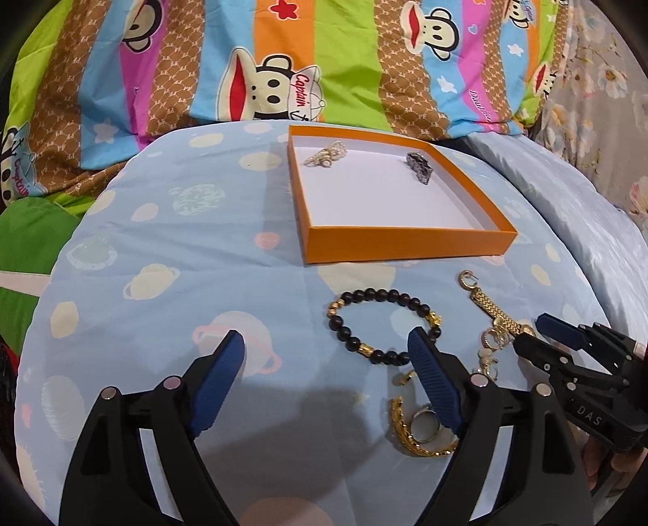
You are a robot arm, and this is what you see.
the point at (297, 279) depth value = 16 cm.
line length the point at (225, 144) to the point at (297, 279) = 24 cm.
depth of the point at (225, 144) = 29 cm.
measured depth of the point at (146, 297) = 14 cm.
the point at (429, 405) depth = 11 cm.
